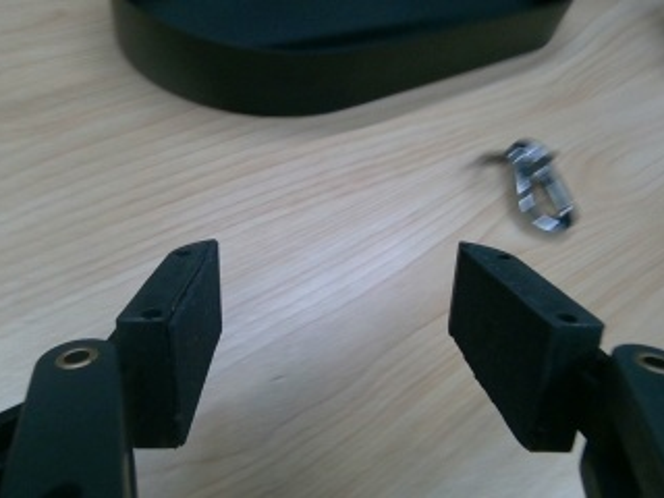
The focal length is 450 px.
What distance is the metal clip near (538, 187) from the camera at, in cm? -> 19.7 centimeters
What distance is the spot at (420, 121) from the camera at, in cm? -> 21.6 centimeters
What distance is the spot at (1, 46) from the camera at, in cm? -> 19.3 centimeters
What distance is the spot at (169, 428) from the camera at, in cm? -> 7.0 centimeters
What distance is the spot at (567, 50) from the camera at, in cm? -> 29.4 centimeters
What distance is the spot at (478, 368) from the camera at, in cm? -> 9.3 centimeters
